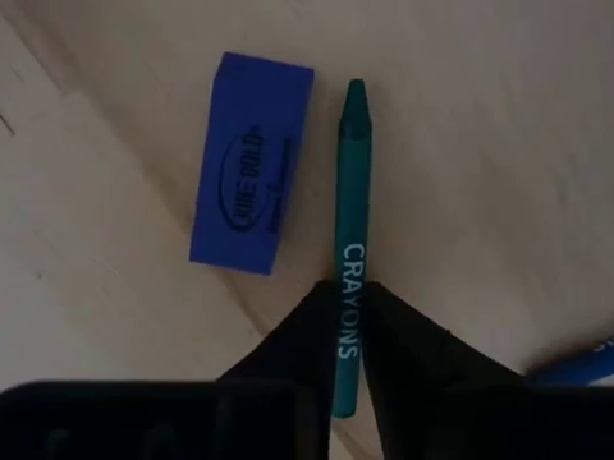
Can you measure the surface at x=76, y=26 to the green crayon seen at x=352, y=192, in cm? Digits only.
7.4
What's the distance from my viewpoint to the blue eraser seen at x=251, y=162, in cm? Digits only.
9.6
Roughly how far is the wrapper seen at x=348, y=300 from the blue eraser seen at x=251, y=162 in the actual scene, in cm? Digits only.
4.1
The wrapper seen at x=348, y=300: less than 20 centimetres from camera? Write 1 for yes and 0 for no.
1
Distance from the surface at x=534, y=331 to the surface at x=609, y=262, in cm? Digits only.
2.7
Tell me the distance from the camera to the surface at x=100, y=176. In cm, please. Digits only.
10.5
